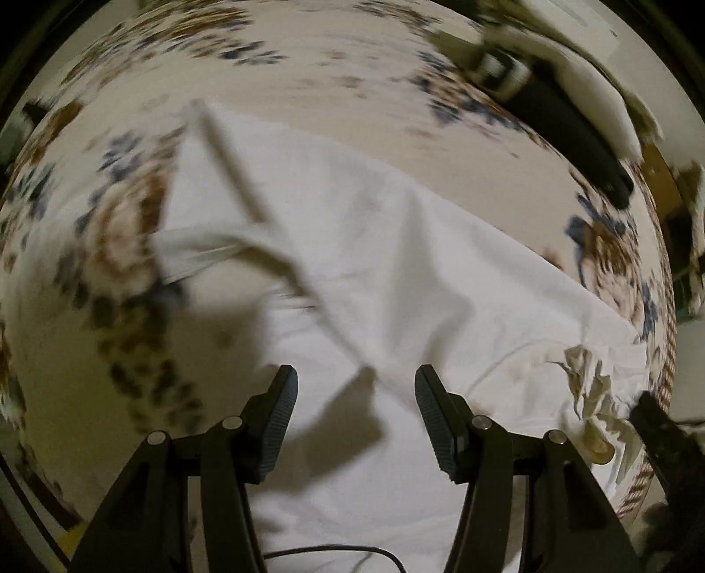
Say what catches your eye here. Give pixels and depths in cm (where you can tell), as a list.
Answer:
- floral blanket [308, 66]
- white garment [397, 265]: 16.7 cm

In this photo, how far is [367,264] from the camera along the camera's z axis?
0.162 m

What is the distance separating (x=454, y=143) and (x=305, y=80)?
0.152 meters

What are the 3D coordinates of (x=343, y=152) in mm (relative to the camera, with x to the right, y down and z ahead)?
(-8, -101, 167)

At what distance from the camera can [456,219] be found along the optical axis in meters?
0.183

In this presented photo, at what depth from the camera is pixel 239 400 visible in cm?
13.3

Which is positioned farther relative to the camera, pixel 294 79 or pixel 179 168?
pixel 294 79

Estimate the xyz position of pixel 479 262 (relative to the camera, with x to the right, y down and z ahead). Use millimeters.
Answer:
(90, -27, 179)

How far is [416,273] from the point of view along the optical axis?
16.8 cm

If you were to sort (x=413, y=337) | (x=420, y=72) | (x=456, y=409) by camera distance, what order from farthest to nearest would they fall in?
(x=420, y=72), (x=413, y=337), (x=456, y=409)

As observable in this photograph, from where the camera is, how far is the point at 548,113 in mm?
212

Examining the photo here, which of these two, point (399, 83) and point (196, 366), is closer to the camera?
point (196, 366)

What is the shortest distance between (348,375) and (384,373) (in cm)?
2.1

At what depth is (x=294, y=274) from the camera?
152 millimetres

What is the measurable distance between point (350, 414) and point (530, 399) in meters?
0.141

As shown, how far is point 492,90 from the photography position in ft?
0.763

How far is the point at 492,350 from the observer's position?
168 millimetres

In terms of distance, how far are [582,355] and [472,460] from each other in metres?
0.214
